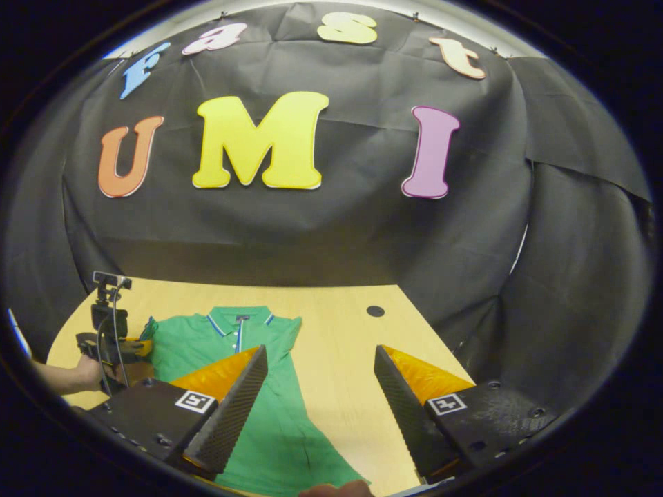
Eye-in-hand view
1. If you measured straight from the point at [233, 103] to the point at [348, 168] with a ruler, what would you get?
The Euclidean distance from the point at [233, 103] to the point at [348, 168] measures 0.384 m.
2. The point at [295, 349] — depth?
In camera coordinates, the point at [295, 349] has a depth of 0.431 m.
3. Given 0.7 m, is the point at [348, 168] nearer the camera than that?
Yes
4. How far from the camera would you say the point at [398, 200] is?
The photo places the point at [398, 200] at a depth of 0.570 m.
5. What's the depth of the point at [258, 342] in this frame?
The camera sees the point at [258, 342] at a depth of 0.423 m.
6. For the log: distance between the point at [258, 342] and the point at [499, 270]?
The estimated distance from the point at [499, 270] to the point at [258, 342] is 0.811 m.
